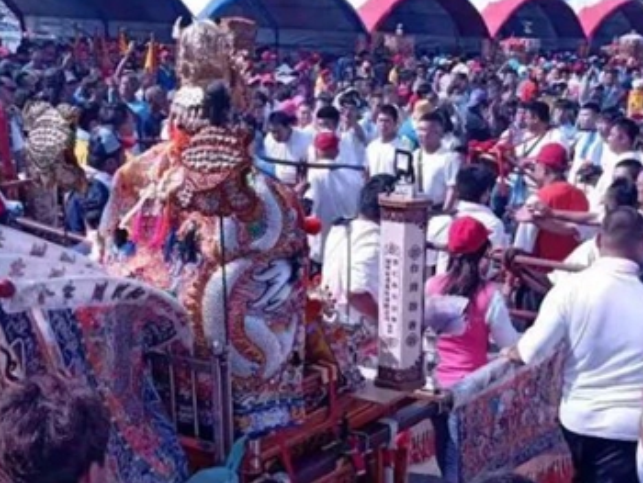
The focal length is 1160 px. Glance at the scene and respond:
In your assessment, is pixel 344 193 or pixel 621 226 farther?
pixel 344 193

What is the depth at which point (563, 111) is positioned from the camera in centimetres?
1171

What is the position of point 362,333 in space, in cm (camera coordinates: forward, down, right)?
(450, 36, 16)

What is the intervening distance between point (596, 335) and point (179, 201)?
1.67m

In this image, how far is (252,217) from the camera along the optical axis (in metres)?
3.69

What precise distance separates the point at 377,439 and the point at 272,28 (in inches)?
1007

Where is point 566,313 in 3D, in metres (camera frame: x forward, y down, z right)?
(4.37, 0.27, 0.93)

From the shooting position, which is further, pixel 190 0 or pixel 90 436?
pixel 190 0

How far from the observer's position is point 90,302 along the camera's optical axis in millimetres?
3217

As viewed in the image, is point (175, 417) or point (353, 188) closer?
point (175, 417)

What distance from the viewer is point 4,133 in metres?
6.44

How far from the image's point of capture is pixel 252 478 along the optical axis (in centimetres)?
362

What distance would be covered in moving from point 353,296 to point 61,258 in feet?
5.58

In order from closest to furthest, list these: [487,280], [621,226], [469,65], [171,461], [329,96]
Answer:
[171,461], [621,226], [487,280], [329,96], [469,65]

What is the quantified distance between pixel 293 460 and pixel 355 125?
7.53 metres

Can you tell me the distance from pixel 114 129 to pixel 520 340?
5516mm

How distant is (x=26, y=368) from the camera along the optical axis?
3.19m

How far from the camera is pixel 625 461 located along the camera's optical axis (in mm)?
4354

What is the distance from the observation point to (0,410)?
2.02 m

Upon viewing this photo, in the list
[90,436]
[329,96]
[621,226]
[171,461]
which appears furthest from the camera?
[329,96]

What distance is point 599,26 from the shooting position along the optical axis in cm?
3506

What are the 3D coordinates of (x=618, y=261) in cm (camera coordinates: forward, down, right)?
(439, 8, 112)

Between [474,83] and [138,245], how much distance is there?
17.5 metres
